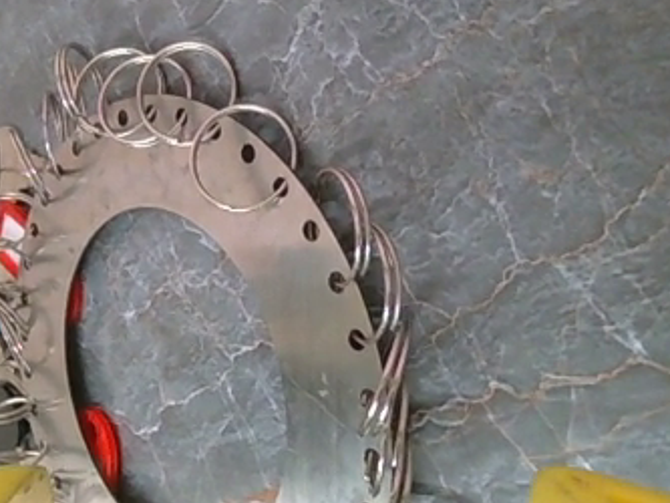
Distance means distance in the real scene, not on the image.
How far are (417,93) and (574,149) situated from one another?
0.100 feet

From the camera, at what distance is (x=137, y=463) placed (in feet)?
0.700

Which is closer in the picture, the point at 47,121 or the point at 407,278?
the point at 407,278

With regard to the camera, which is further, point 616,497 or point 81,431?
point 81,431

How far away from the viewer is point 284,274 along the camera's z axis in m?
0.162

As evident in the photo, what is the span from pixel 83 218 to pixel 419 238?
0.104 m

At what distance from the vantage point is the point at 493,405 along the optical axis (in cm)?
14.0

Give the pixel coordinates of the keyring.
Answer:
(310, 334)

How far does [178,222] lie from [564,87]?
0.101 m

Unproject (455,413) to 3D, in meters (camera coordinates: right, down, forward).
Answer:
(0.021, 0.029, 0.145)

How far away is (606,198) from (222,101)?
0.088m

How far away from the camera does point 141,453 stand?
21.2cm

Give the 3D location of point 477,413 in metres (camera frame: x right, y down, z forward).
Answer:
(0.025, 0.028, 0.142)

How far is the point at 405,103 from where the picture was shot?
0.142 metres

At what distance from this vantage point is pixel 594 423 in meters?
0.128

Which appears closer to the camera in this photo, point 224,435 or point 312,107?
point 312,107

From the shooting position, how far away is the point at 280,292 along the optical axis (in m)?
0.164

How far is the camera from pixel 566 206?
4.96 inches
